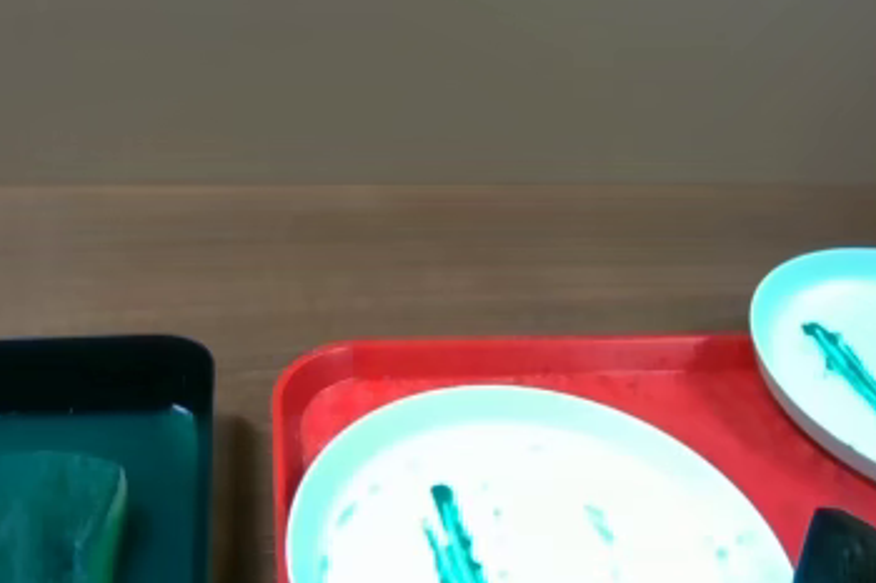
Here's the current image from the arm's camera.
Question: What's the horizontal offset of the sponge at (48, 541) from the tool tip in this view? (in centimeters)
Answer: left 11.5 cm

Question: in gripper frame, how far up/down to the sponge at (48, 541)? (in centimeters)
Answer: down 12.9 cm

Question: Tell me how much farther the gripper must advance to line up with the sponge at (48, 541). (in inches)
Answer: approximately 5.1 in

